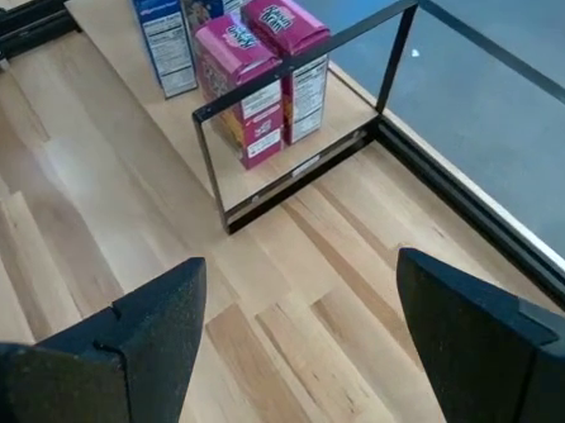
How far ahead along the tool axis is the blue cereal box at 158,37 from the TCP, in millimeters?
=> 323 millimeters
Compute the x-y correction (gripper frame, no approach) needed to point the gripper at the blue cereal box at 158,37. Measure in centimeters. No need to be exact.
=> 11 centimeters left, then 6 centimeters up
